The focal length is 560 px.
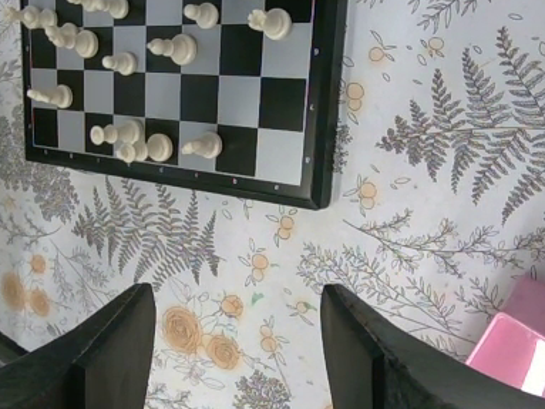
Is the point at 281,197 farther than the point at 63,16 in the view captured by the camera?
No

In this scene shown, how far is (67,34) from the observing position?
1.294ft

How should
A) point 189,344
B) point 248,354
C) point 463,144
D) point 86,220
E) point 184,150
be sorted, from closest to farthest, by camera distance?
point 463,144 → point 184,150 → point 248,354 → point 189,344 → point 86,220

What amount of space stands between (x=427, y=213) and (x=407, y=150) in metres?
0.038

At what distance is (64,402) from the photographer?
0.075m

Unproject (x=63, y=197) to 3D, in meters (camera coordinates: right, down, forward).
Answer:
(-0.186, -0.006, 0.485)

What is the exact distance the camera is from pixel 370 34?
331mm

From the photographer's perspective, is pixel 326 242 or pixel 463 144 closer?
pixel 463 144

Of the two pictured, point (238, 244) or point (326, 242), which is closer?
point (326, 242)

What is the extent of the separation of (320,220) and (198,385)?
17.9cm

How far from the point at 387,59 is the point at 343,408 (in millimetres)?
251

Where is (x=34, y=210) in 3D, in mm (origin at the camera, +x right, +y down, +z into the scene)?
(-221, 5, 507)

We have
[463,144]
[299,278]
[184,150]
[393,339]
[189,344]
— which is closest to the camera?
[393,339]

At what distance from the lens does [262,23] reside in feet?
1.042

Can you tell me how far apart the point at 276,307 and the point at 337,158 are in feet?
0.374

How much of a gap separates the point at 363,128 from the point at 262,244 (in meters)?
0.107

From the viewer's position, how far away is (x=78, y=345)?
9.6 centimetres

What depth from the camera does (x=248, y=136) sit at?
1.189 feet

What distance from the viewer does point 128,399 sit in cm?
11.3

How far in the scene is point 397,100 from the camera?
0.329 m

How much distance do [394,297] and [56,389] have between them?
294mm

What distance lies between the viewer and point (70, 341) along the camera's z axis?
9.9 centimetres

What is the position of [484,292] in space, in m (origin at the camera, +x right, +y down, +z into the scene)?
(0.120, 0.050, 0.321)
